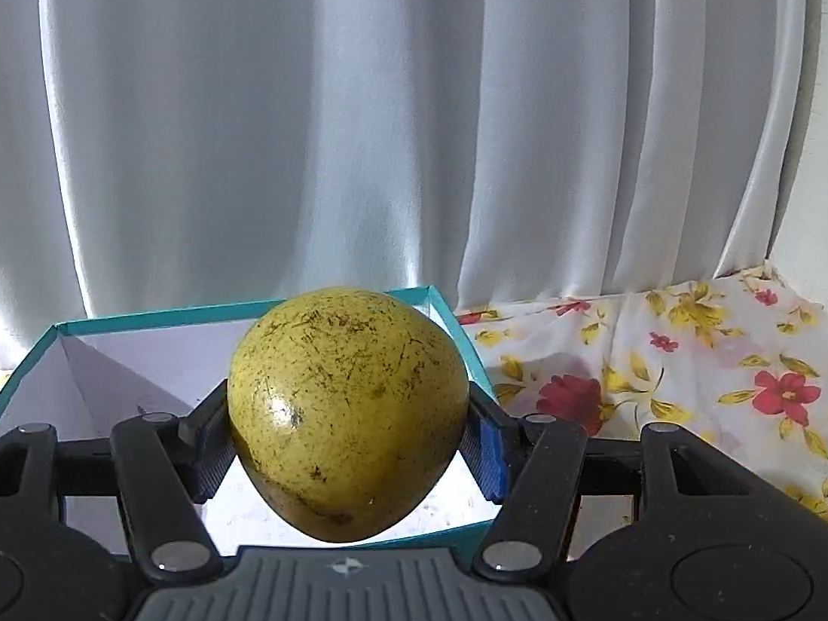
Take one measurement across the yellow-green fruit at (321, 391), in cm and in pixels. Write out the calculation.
Physical size ≈ 5.0 cm
Opposite edges: (247, 334), (435, 480)
Apparent size = √((435 - 247)² + (480 - 334)²) = 238 px
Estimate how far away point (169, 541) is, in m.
0.058
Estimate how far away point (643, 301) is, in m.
0.511
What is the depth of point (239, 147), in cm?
43.4
